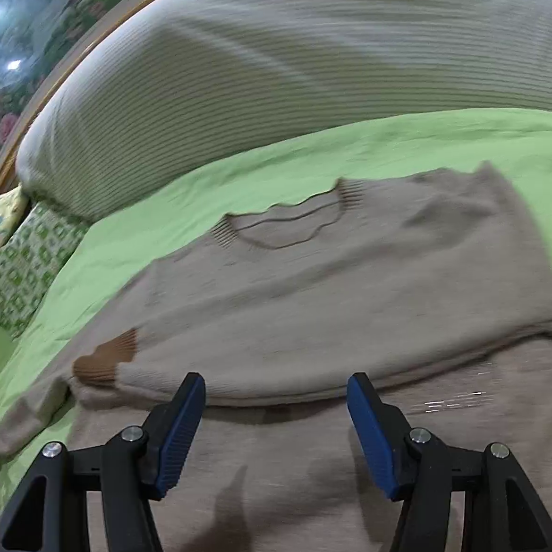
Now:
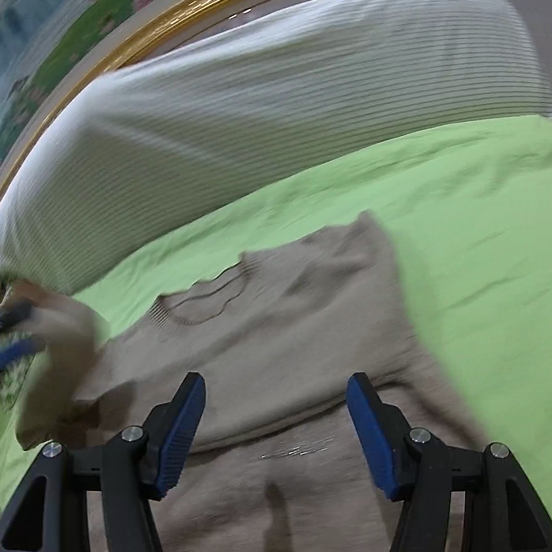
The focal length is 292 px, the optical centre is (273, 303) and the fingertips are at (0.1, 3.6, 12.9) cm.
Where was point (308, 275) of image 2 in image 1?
[434, 208]
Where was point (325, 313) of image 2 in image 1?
[459, 251]
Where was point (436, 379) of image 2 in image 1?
out of view
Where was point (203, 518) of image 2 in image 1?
[291, 486]
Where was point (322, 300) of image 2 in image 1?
[452, 237]
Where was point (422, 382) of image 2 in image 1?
out of view
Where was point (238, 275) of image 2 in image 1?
[333, 201]
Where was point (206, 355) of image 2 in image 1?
[294, 283]
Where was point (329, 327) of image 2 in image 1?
[471, 264]
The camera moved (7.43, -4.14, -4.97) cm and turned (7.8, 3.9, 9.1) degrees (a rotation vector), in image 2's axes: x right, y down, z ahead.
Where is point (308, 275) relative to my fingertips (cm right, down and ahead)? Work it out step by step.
Same point in image 1: (434, 208)
Lens distortion: too large to triangulate
Estimated depth ≈ 29.6 cm
Right of the camera = (x - centre x) * depth / focal length = (308 - 273) * 29.6 / 292 = 3.5 cm
Down from the camera = (y - centre y) * depth / focal length = (275 - 303) * 29.6 / 292 = -2.8 cm
From the fingertips = (right, down, depth) - fingertips = (3.5, -2.8, 29.6) - (0.1, 3.6, 12.9) = (3.4, -6.4, 16.7) cm
Between the fingers? no
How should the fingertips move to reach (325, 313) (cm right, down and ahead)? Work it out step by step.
Same point in image 1: (459, 251)
Lens distortion: too large to triangulate
Estimated depth ≈ 24.3 cm
Right of the camera = (x - centre x) * depth / focal length = (325 - 273) * 24.3 / 292 = 4.3 cm
Down from the camera = (y - centre y) * depth / focal length = (313 - 303) * 24.3 / 292 = 0.8 cm
From the fingertips = (right, down, depth) - fingertips = (4.3, 0.8, 24.3) - (0.1, 3.6, 12.9) = (4.2, -2.8, 11.4) cm
Between the fingers? no
